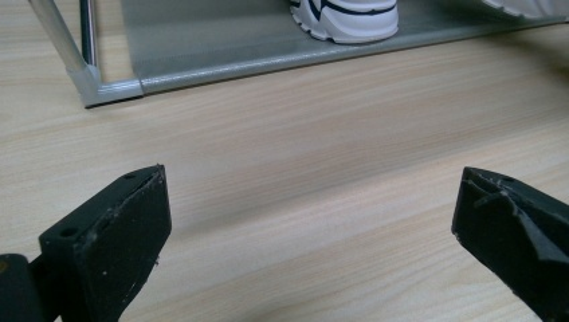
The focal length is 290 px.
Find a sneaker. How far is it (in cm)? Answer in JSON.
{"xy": [344, 22], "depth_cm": 22.2}
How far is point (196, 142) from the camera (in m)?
0.180
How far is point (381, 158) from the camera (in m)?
0.191
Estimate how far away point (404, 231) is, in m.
0.166
